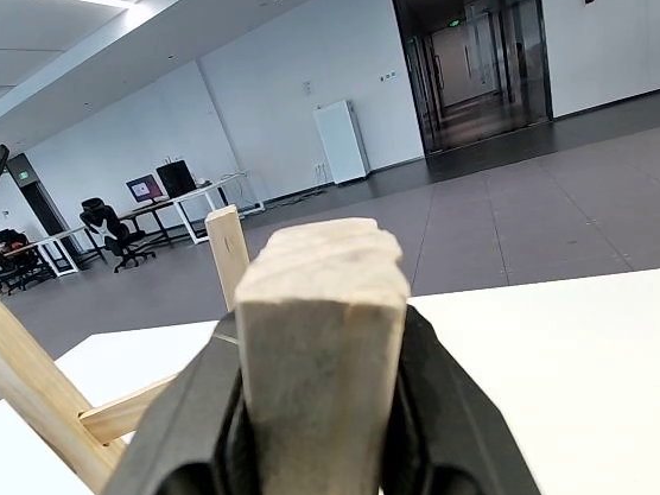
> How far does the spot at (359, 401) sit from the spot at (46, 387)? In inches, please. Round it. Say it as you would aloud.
Nine inches
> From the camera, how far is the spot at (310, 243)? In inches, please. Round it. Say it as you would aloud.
Three inches
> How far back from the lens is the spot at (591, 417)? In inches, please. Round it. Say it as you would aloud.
Ten inches
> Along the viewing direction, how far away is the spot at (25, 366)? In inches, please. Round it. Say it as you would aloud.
Eight inches
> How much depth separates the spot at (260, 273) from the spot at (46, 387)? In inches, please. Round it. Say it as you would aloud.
Five inches
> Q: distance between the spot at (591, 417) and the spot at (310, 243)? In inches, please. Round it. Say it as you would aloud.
Twelve inches
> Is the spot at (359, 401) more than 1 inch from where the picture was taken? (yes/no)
Yes
